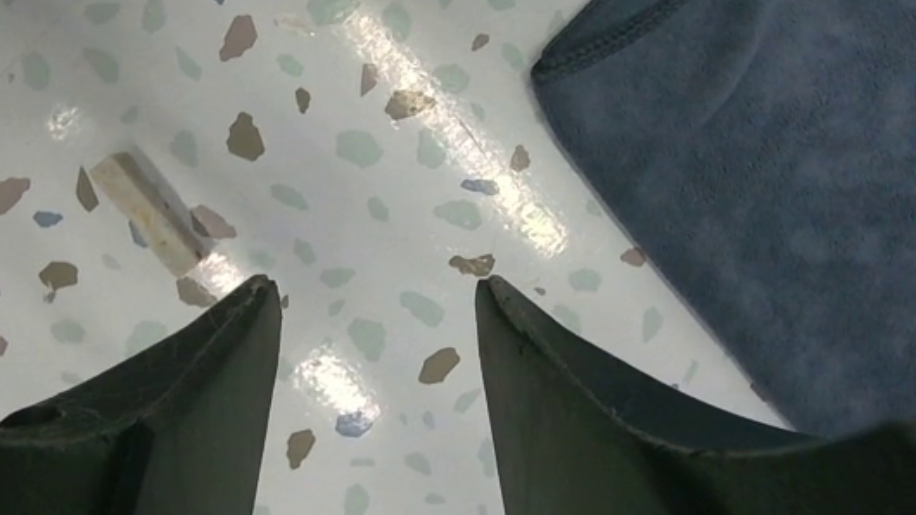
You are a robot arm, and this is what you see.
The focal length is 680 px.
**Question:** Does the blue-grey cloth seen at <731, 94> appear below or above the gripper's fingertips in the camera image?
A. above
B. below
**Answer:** A. above

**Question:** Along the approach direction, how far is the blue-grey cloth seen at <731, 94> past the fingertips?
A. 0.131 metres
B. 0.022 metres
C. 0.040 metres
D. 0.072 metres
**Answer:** A. 0.131 metres

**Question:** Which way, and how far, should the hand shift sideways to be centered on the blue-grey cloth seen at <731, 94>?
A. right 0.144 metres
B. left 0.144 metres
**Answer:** A. right 0.144 metres

